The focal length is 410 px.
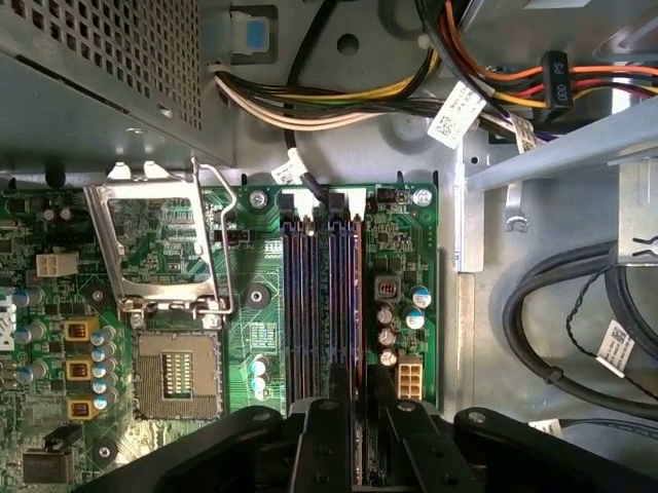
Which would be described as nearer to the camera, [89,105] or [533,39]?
[89,105]

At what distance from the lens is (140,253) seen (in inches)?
7.28

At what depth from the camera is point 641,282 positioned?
0.183 m

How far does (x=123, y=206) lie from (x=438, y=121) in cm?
13.8

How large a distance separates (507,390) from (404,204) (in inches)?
4.10

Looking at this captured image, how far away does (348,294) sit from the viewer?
169 millimetres

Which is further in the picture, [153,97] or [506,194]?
[506,194]

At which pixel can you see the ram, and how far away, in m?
(357, 309), 0.168 m

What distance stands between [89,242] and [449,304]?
16.9cm

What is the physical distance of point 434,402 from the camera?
18.3 centimetres

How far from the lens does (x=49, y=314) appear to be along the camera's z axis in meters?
0.189

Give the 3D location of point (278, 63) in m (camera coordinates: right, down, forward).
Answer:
(-0.024, -0.086, 0.186)

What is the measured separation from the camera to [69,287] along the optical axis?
188 mm

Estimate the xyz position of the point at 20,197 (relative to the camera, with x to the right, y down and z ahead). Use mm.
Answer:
(-144, -25, 187)

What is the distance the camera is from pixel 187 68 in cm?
13.8

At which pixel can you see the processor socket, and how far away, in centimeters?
(177, 375), 18.7 centimeters

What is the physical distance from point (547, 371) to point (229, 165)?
17.0 cm

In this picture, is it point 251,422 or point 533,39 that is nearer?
point 251,422

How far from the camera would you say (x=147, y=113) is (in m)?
0.109
